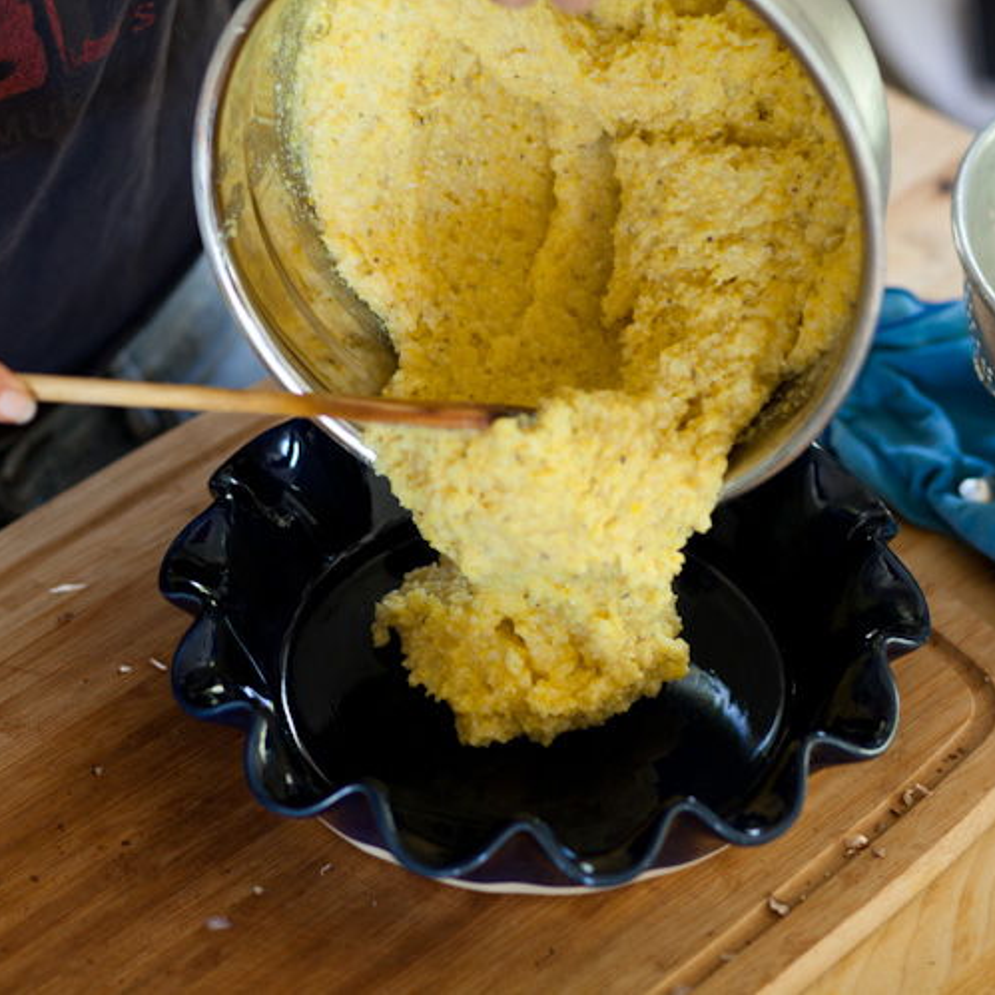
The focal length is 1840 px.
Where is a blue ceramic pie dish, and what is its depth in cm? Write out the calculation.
Pixel: (575, 792)
Endpoints: (174, 655), (898, 696)
Span in the image = √((898 - 174)² + (696 - 655)²) = 725 px
Real span ≈ 27.2 cm
Depth = focal length × real span / span in the image = 1840 × 27.2 / 725 = 69.0 cm
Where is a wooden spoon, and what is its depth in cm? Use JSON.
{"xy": [242, 401], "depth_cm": 60.7}
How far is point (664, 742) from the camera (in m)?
0.683
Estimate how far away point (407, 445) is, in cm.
64.8
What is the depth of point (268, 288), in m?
0.693
